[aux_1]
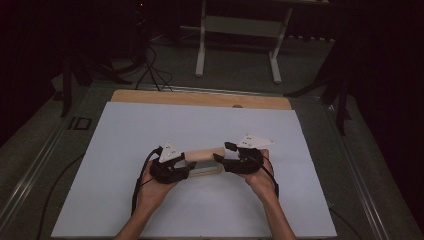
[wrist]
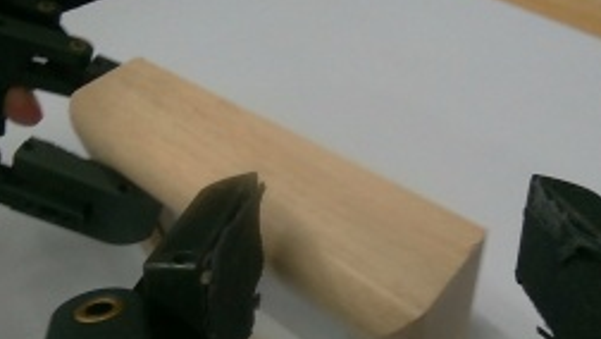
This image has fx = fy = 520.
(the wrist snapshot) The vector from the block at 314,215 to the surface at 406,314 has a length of 31 mm.
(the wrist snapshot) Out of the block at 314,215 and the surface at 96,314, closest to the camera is the surface at 96,314.
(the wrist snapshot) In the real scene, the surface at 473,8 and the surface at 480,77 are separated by 95 mm, point to point.
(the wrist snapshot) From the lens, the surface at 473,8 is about 404 mm away.
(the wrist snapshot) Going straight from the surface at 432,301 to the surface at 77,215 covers 102 mm.
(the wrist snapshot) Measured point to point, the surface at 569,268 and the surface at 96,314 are 68 mm apart.
